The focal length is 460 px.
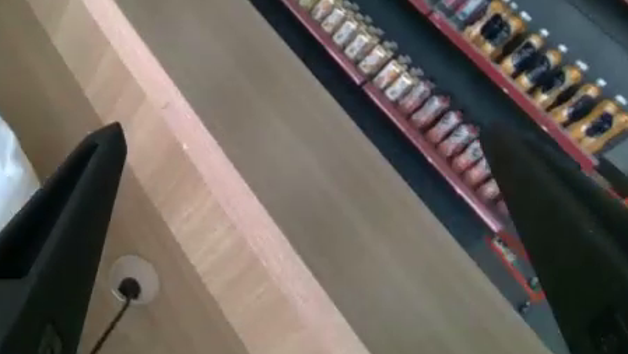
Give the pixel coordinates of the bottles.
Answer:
(399,86)

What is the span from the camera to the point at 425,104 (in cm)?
193.6

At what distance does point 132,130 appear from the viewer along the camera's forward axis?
0.54 m

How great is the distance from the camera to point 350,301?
0.815 ft

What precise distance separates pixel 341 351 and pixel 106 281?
0.971ft

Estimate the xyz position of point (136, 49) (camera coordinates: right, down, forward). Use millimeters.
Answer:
(-116, -82, 282)

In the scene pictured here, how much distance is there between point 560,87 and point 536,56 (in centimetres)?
13.9

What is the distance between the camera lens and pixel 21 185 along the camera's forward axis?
1.200 ft

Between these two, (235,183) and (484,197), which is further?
(484,197)

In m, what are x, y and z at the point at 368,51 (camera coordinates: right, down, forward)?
(0.227, -0.548, 2.009)

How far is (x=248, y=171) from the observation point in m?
0.26

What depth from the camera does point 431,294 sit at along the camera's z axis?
0.985 ft

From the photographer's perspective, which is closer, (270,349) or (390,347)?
(390,347)

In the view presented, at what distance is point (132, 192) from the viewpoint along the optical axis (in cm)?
52.6

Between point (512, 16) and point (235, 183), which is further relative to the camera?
point (512, 16)

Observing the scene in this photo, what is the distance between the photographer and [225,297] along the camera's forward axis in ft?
1.62

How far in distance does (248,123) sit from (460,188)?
1665mm

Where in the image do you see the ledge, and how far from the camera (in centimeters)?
(238, 188), 25.6 centimeters

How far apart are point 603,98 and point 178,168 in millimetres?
1729
